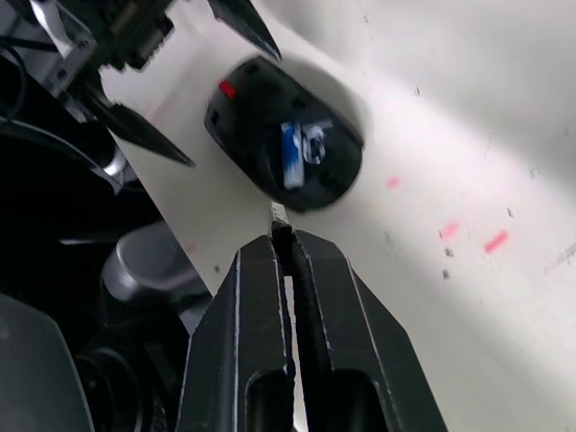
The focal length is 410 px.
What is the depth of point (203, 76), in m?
0.288
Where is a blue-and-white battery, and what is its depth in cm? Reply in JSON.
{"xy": [291, 132], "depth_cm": 21.7}
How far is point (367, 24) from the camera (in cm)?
22.8
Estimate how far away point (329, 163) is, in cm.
21.5
